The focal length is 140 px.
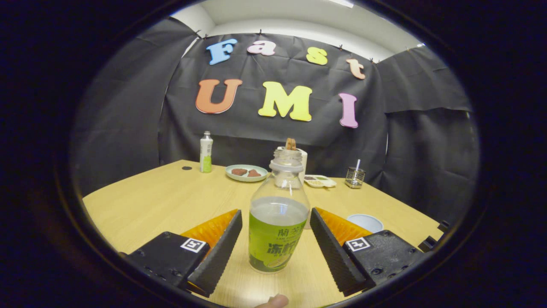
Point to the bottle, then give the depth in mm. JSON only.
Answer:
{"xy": [278, 222], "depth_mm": 104}

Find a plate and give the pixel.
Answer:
[247,173]

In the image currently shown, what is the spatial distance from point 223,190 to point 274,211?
1.150ft

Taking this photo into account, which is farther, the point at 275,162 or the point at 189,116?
the point at 189,116

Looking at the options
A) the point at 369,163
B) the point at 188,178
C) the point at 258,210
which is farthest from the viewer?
the point at 369,163

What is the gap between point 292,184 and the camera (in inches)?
4.76

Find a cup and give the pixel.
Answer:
(365,222)

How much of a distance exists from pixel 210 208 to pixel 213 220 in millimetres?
206

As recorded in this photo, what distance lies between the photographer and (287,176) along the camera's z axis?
0.122 m

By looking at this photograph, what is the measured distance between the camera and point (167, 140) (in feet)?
2.203

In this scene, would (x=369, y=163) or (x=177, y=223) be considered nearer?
(x=177, y=223)

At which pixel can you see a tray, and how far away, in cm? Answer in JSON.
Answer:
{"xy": [320, 181], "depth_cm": 62.9}

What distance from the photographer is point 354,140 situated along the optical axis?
2.869 feet

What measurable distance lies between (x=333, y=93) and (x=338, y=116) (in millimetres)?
210

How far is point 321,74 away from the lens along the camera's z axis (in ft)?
2.687

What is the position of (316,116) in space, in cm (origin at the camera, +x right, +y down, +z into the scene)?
(25.3, -29.9, 82.6)

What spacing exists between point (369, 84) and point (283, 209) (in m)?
1.365

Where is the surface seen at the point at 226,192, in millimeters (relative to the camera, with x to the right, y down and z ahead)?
(-157, 125, 390)

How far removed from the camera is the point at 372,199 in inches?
16.80

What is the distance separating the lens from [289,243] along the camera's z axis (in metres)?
0.109

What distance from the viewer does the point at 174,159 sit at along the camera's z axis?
70.1 cm
